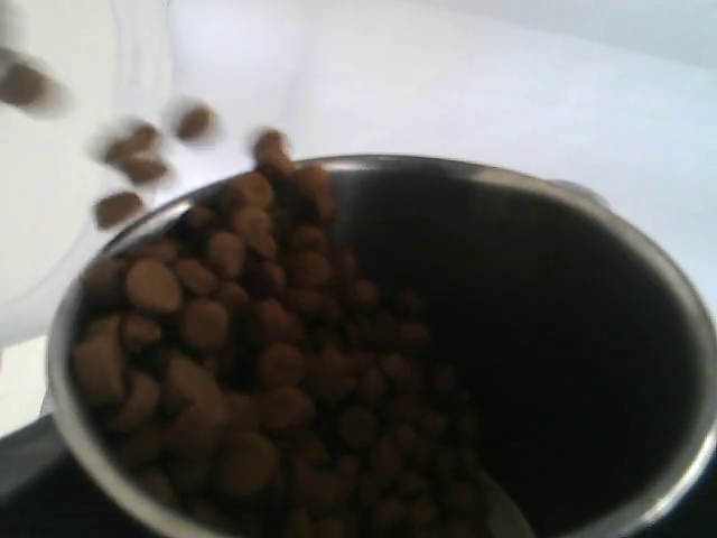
* **the point at 171,29 camera depth:** 423 mm
* **closest between the point at 537,237 and the point at 357,53:** the point at 537,237
* **the point at 84,205-the point at 642,299 closer to camera:** the point at 642,299
* **estimated 3D distance, the point at 642,299 to the point at 683,55:** 300 mm
* **the point at 683,55 distance to camera:** 327 mm
* **camera-to-point at 596,70 distance:** 341 mm
* **3D dist the point at 596,70 to the point at 171,29:** 304 mm
